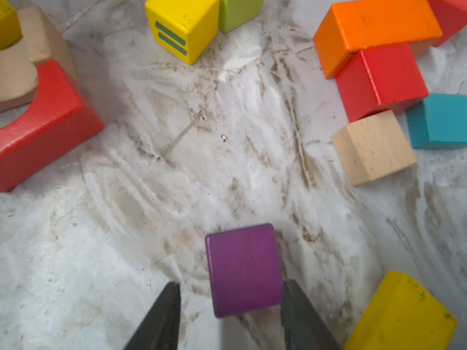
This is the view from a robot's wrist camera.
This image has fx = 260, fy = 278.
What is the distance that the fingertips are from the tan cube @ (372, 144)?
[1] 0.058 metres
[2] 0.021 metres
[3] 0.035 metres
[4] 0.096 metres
4
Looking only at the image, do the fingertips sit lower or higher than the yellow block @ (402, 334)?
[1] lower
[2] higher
2
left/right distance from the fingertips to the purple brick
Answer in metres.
right by 0.004 metres
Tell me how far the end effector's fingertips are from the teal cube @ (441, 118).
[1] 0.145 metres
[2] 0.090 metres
1
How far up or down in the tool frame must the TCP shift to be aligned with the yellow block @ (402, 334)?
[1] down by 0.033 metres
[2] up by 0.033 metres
1
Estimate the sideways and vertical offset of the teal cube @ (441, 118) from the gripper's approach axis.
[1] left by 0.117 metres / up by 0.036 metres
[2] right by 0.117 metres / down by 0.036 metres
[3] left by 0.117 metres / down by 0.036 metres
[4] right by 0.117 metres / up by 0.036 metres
4
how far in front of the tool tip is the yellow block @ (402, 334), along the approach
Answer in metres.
0.006 metres
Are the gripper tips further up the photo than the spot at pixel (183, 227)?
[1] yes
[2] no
2
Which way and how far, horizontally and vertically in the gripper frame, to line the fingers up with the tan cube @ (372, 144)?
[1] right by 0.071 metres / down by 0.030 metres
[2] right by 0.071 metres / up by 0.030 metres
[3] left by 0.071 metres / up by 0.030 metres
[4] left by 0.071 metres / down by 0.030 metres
2
